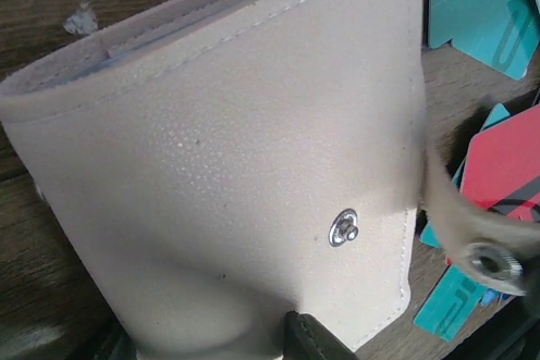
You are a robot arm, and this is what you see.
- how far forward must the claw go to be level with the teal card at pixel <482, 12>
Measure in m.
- 0.061 m
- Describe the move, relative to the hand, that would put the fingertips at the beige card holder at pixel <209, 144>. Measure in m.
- Left by 0.000 m, up by 0.048 m, back by 0.005 m
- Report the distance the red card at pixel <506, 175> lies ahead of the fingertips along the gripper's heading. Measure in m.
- 0.081 m
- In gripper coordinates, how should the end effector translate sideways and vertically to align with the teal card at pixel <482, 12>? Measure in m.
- Right by 0.080 m, up by 0.066 m
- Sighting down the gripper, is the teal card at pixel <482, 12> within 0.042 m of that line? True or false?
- False
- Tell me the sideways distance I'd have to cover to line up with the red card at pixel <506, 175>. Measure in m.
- Right by 0.117 m
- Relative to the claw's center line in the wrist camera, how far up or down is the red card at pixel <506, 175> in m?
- Up by 0.005 m
